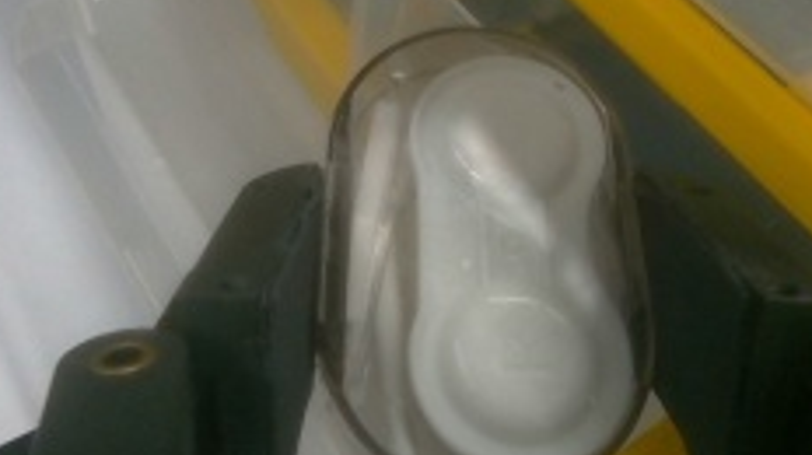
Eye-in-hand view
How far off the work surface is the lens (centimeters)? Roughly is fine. 21
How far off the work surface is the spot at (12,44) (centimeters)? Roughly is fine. 0
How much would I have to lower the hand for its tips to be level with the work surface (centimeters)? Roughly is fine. 11
